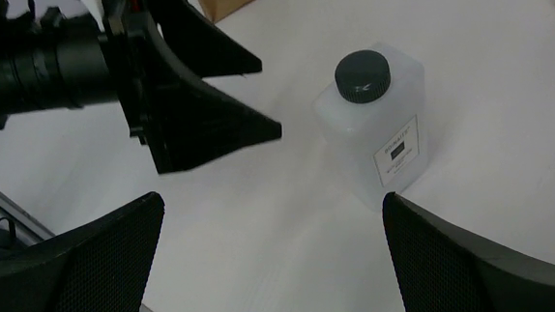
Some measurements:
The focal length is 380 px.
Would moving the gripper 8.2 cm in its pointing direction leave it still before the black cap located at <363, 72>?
Yes.

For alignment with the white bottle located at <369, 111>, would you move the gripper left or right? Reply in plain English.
To bring the tool in line with the white bottle located at <369, 111>, nudge it right.

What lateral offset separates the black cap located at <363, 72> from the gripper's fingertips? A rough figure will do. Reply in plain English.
With respect to the gripper tips, the lateral displacement of the black cap located at <363, 72> is 6 cm to the right.

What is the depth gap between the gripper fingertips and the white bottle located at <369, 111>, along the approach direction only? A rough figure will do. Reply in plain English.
The forward offset of the white bottle located at <369, 111> from the gripper's fingertips along the approach axis is 10 cm.

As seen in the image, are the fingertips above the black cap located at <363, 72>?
No.

